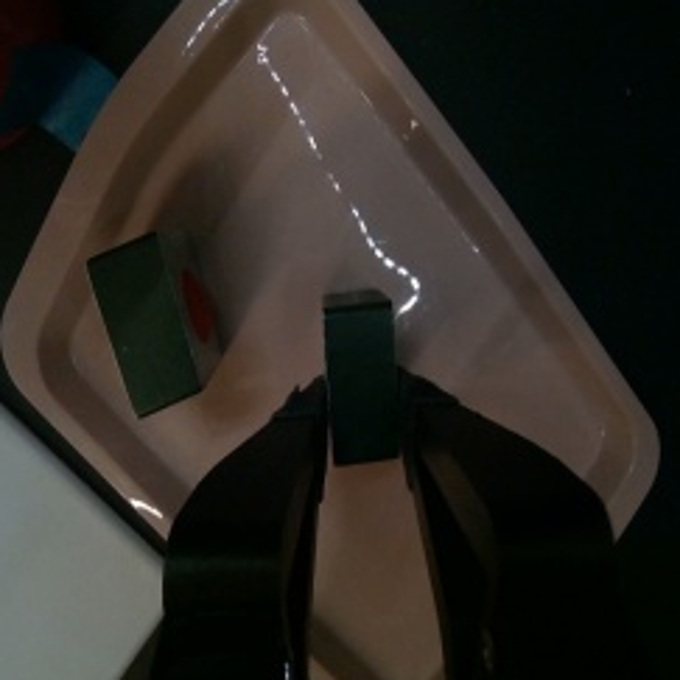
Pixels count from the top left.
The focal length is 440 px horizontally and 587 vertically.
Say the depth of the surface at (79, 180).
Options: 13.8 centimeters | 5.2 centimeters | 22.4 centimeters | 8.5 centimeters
13.8 centimeters
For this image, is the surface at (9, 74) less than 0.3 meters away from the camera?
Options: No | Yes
Yes
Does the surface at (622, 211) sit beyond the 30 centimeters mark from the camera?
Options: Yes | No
No
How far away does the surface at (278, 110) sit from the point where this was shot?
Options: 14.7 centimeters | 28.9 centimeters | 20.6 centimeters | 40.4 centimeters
14.7 centimeters
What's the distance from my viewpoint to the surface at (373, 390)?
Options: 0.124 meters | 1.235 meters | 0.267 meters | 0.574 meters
0.124 meters
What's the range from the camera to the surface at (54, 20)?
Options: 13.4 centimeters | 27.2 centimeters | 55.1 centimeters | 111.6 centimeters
13.4 centimeters
